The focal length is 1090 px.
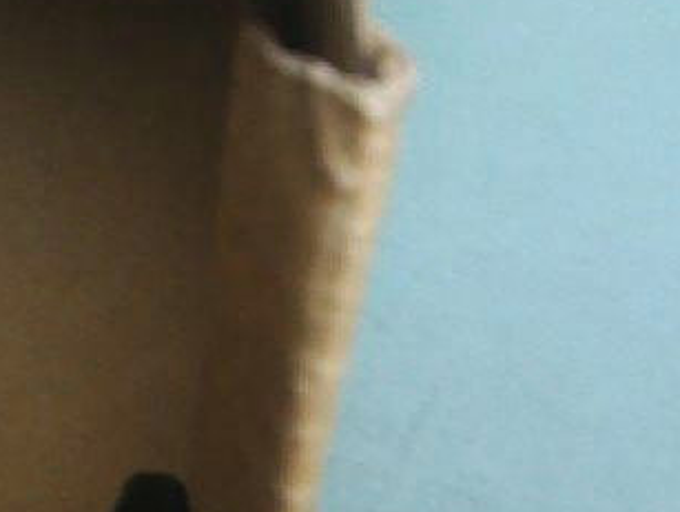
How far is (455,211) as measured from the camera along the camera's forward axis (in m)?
0.377

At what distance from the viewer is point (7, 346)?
0.594ft

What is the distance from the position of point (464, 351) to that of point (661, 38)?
0.440 feet

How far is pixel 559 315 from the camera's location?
37.1 cm

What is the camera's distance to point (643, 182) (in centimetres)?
38.8

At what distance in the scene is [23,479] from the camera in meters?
0.184

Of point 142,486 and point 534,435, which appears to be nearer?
point 142,486

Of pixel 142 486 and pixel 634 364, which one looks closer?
pixel 142 486

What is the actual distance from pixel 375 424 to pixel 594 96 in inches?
5.46

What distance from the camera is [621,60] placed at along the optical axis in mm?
399

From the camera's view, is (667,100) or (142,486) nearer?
(142,486)

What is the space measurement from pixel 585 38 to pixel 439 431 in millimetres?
149

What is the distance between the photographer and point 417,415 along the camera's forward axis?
35.6 cm

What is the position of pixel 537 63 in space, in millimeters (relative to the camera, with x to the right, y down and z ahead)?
(68, -67, 395)

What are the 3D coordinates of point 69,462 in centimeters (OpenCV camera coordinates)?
(-4.6, 3.5, 18.3)

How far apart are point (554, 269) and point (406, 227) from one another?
50mm

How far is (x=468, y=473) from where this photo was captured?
1.160ft

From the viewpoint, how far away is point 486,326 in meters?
0.367

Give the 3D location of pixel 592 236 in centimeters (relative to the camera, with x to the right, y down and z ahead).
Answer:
(8.3, -0.7, 38.0)

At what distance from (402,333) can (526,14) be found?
0.125 metres
